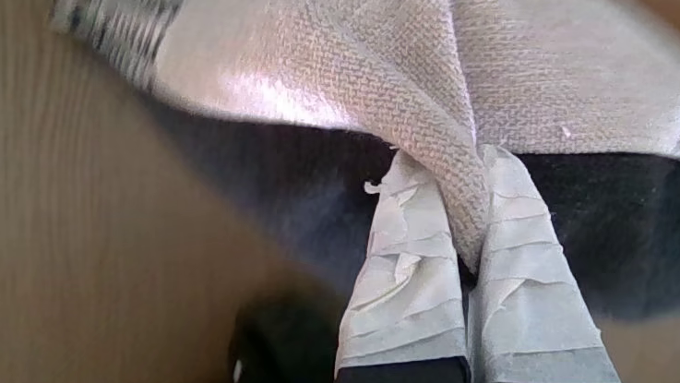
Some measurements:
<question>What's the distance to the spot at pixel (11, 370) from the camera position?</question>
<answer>Approx. 0.536 meters</answer>
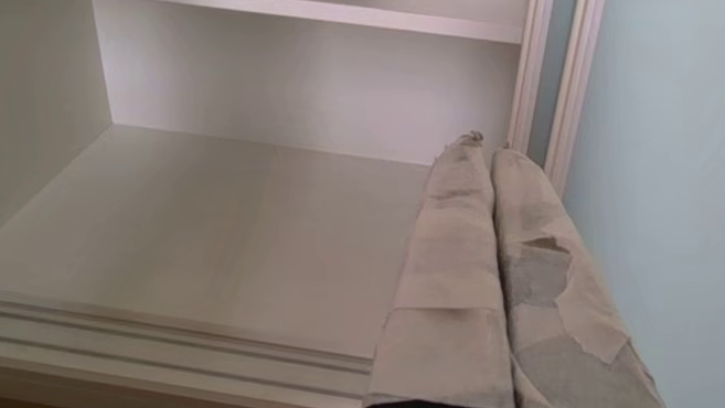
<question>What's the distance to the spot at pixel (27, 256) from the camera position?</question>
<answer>Approx. 1.020 meters</answer>
